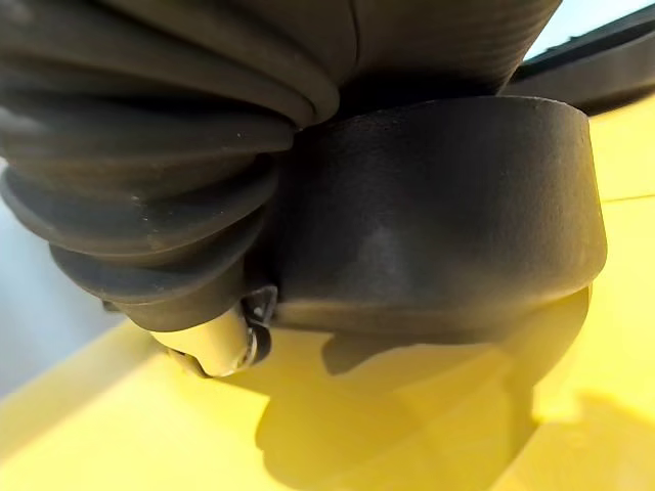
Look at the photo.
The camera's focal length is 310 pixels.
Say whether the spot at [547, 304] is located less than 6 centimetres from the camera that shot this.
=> No.
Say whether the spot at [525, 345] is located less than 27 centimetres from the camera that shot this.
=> Yes.
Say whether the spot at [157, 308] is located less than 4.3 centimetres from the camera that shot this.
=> No.
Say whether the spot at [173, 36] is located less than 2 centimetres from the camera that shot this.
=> No.
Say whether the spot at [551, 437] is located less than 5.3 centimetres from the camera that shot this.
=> No.
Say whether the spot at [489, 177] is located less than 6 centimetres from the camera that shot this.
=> No.
